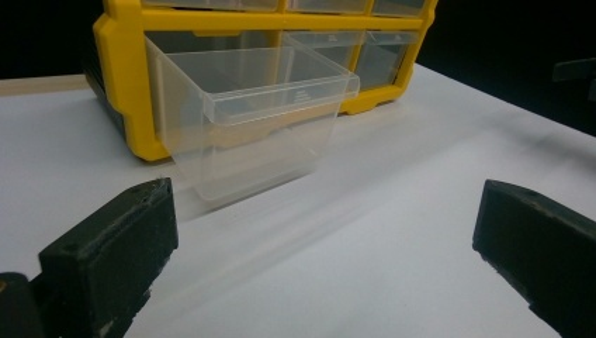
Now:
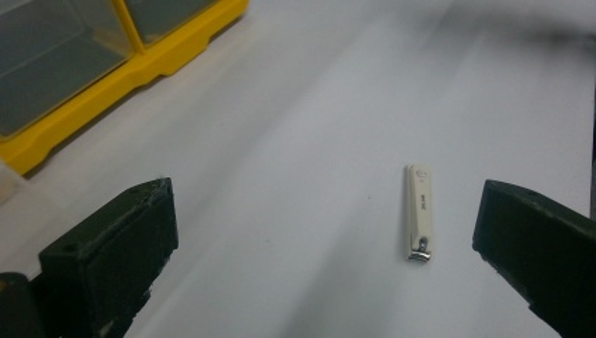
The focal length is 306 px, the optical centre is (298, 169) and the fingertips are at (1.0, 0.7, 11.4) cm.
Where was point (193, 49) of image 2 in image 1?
[367, 106]
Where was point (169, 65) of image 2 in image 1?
[354, 108]
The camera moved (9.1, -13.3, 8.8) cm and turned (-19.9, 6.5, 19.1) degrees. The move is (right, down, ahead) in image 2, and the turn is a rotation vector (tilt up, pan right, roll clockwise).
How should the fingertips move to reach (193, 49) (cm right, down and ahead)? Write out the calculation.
Match in image 1: (367, 106)
Lens distortion: small
With the camera's turn undone = (367, 106) rotated by (19.9, -6.5, -19.1) degrees = (293, -32)
Disparity in x = 293 - 193 = 100 px
Pixels from centre = 293 - 298 = -5 px
Depth = (focal length * move right - pixels from centre * move ahead) / disparity = (306 * 9.1 - (-5) * 8.8) / 100 = (2784.6 - (-44)) / 100 = 2828.6 / 100 = 28.3 cm
Right of the camera = (x - centre x) * depth / focal length = (193 - 298) * 28.3 / 306 = -9.7 cm
Down from the camera = (y - centre y) * depth / focal length = (49 - 169) * 28.3 / 306 = -11.1 cm
From the fingertips = (right, down, depth) - fingertips = (-9.7, -11.1, 28.3) - (1.0, 0.7, 11.4) = (-10.7, -11.8, 16.9) cm
Would the fingertips close on that exact spot? no
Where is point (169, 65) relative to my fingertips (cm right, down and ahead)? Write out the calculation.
Match in image 1: (354, 108)
Lens distortion: small
With the camera's turn undone = (354, 108) rotated by (19.9, -6.5, -19.1) degrees = (279, -25)
Disparity in x = 279 - 169 = 110 px
Pixels from centre = 279 - 298 = -19 px
Depth = (focal length * move right - pixels from centre * move ahead) / disparity = (306 * 9.1 - (-19) * 8.8) / 110 = (2784.6 - (-167.2)) / 110 = 2951.8 / 110 = 26.8 cm
Right of the camera = (x - centre x) * depth / focal length = (169 - 298) * 26.8 / 306 = -11.3 cm
Down from the camera = (y - centre y) * depth / focal length = (65 - 169) * 26.8 / 306 = -9.1 cm
From the fingertips = (right, down, depth) - fingertips = (-11.3, -9.1, 26.8) - (1.0, 0.7, 11.4) = (-12.3, -9.8, 15.4) cm
Would the fingertips close on that exact spot? no
